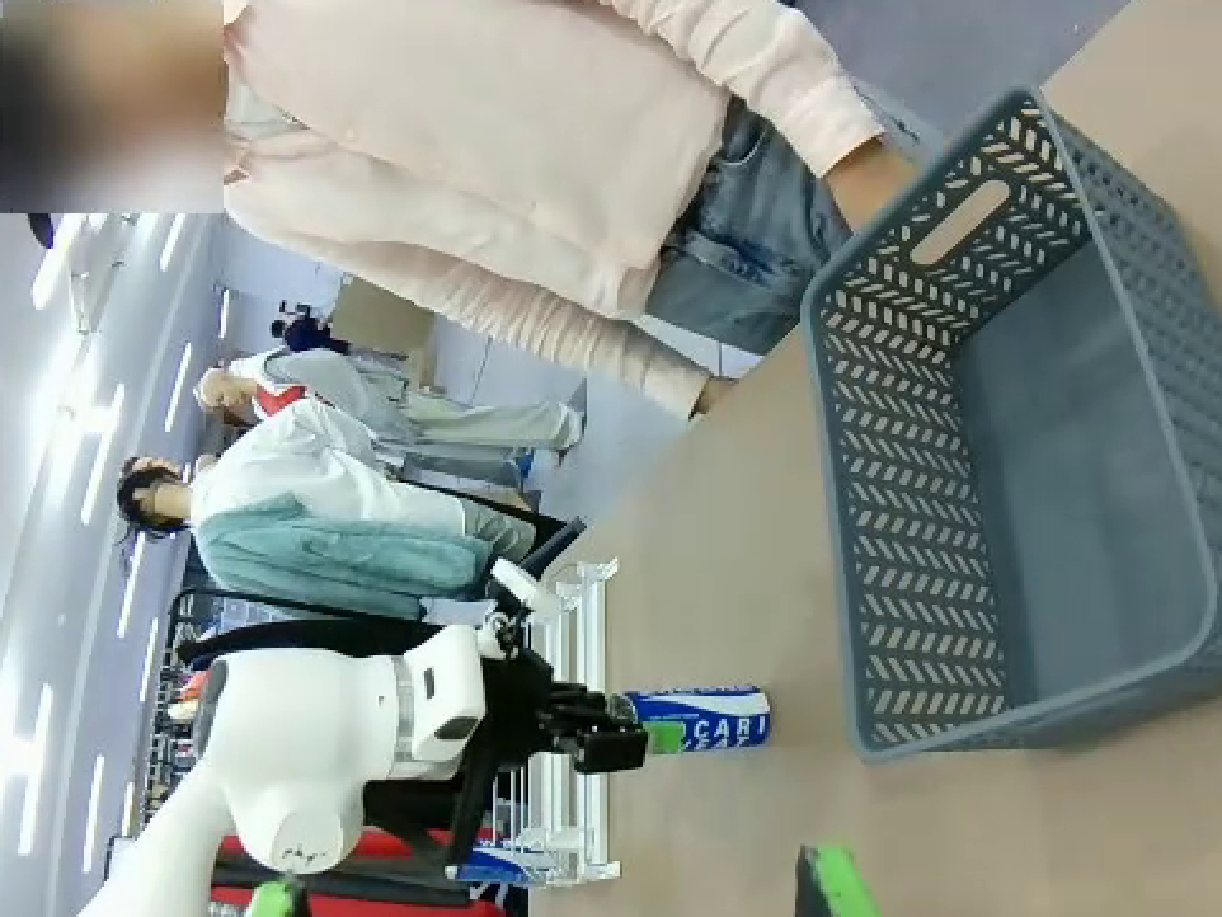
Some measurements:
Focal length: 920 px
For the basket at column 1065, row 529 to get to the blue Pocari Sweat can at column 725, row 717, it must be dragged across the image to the left.
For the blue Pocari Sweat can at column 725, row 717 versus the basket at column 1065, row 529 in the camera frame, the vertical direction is down.
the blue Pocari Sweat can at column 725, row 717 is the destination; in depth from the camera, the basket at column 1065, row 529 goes farther
